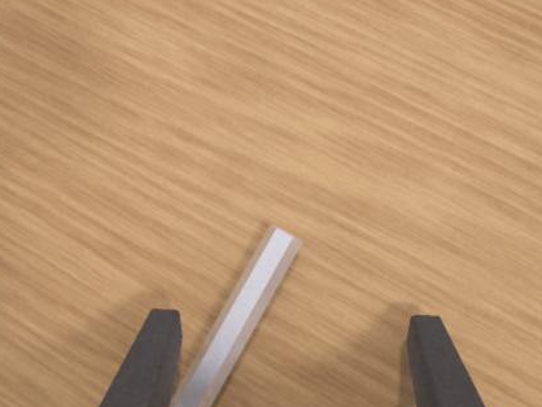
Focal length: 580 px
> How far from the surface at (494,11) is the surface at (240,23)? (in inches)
2.6 inches
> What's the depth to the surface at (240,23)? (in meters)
0.156 meters
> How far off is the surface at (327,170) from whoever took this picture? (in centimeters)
14.9 centimeters
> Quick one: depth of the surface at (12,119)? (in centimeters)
16.0 centimeters
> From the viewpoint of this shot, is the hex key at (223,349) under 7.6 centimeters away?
no
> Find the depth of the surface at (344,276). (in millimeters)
145 millimeters
